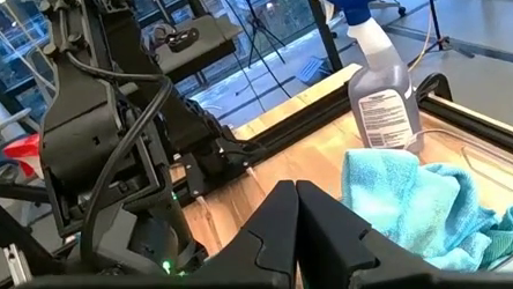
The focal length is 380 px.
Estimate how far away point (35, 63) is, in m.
3.257
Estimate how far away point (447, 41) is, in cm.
264.6
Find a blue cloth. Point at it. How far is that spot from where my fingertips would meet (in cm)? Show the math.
Where the fingertips would meet: pixel (300, 195), depth ≈ 10.9 cm
Blue cloth: pixel (414, 200), depth ≈ 33.2 cm
Ahead = object depth - fingertip depth = 33.2 - 10.9 = 22.3 cm
Right of the fingertips ≈ 12.3 cm
Down from the fingertips ≈ 4.3 cm
Straight-line distance = √(ahead² + right² + down²) = √(22.3² + 12.3² + 4.3²) = 25.8 cm
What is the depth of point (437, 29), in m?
2.640
